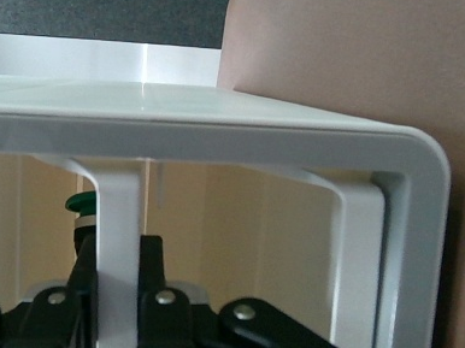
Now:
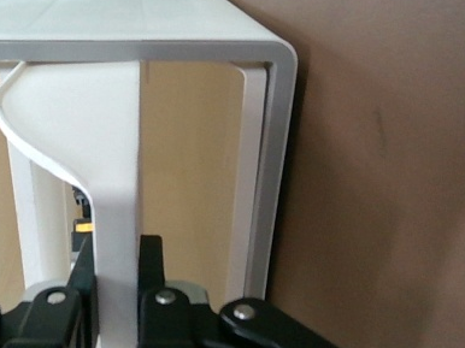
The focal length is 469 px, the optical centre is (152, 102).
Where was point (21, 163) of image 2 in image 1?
out of view
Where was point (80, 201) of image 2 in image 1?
out of view
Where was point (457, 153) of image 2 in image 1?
out of view
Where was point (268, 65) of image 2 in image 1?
[386, 182]
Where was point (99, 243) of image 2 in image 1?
moved
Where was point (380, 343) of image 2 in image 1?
out of view
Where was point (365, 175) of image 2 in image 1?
out of view
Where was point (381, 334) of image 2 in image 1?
out of view
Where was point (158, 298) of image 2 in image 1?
on the gripper
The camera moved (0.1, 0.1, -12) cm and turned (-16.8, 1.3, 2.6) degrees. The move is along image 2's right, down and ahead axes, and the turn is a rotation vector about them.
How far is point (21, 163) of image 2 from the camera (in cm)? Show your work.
Same point in image 1: out of view, so can't triangulate
Depth by eye ≈ 26.7 cm
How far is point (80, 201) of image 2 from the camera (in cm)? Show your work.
Same point in image 1: out of view, so can't triangulate
Depth by eye ≈ 31.3 cm
